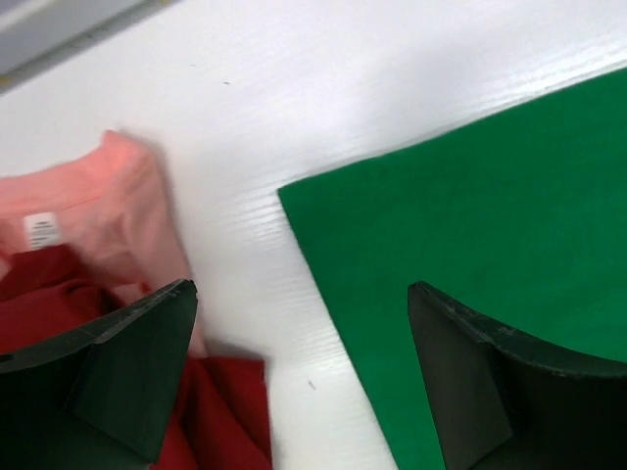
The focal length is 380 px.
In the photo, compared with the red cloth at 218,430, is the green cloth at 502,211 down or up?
up
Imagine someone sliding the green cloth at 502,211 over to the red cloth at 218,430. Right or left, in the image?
left
